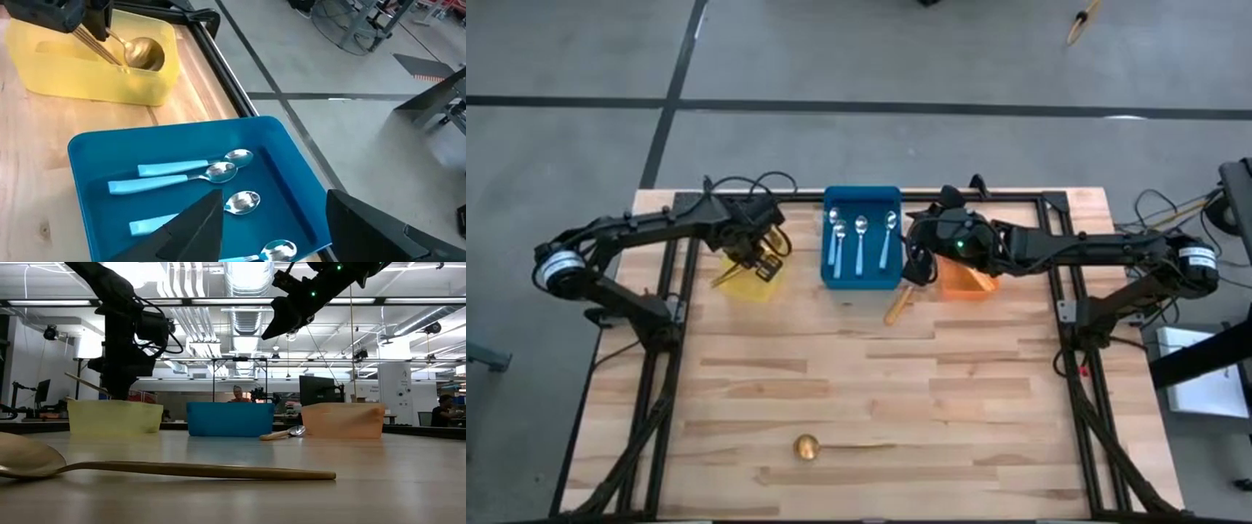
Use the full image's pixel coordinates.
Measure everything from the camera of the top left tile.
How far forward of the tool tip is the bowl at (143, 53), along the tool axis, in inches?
12.7 inches
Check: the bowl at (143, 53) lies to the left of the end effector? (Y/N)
Y
